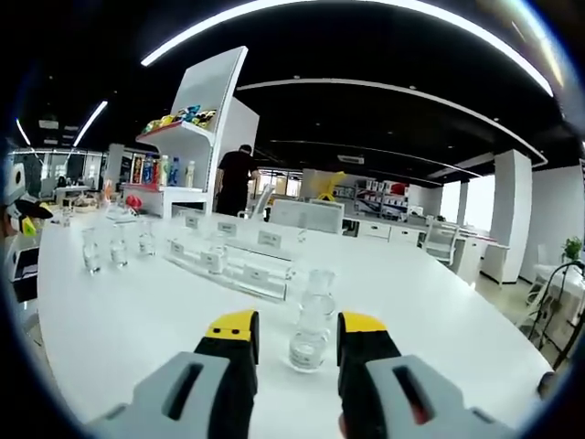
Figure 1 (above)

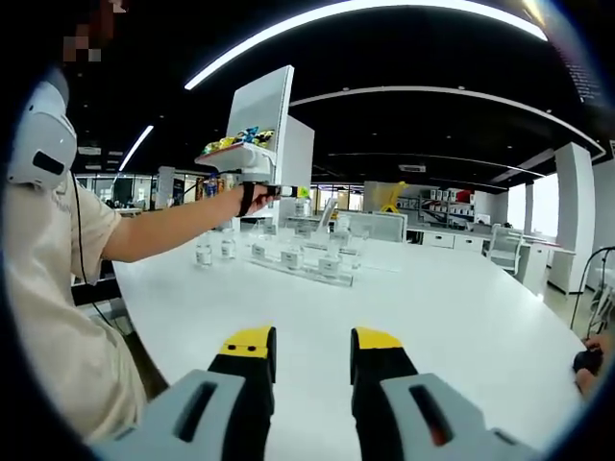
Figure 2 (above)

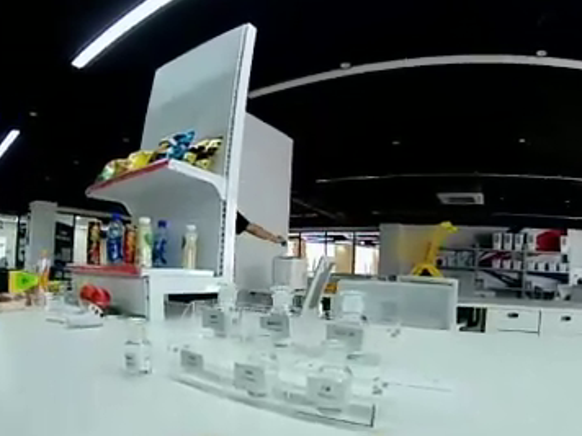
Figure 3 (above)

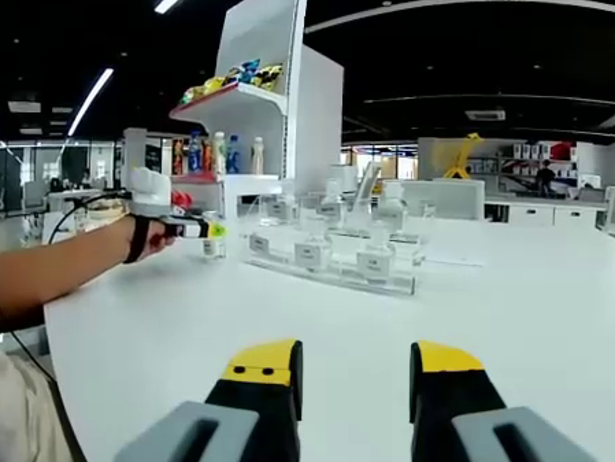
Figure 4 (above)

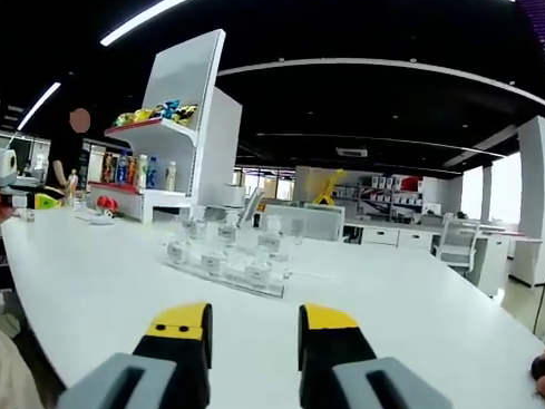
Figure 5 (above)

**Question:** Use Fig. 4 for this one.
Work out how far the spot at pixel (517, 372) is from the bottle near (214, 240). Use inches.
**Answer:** about 20 inches

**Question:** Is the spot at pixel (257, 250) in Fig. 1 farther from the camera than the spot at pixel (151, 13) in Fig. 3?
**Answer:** nope

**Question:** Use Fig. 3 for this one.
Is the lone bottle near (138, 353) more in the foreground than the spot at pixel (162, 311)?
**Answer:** yep

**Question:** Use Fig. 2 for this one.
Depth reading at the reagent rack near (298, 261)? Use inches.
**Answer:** about 20 inches

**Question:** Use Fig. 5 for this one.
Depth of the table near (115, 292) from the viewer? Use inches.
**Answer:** about 13 inches

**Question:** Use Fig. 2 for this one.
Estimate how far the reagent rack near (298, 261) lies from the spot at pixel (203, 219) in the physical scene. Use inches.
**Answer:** about 10 inches

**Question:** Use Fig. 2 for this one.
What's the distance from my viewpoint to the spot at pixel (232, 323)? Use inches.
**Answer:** about 10 inches

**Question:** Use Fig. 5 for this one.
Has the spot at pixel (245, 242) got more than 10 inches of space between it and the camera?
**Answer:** yep

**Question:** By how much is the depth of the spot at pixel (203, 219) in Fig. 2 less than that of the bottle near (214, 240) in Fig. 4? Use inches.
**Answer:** 7 inches

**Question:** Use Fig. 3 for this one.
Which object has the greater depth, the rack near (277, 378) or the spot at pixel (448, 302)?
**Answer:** the spot at pixel (448, 302)

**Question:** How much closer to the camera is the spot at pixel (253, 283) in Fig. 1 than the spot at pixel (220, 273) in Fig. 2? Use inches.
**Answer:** 5 inches

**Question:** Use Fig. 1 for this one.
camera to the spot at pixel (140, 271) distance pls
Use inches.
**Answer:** about 12 inches

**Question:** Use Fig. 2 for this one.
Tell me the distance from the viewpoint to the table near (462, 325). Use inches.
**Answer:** about 10 inches

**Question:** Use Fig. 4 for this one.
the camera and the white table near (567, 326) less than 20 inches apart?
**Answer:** yep

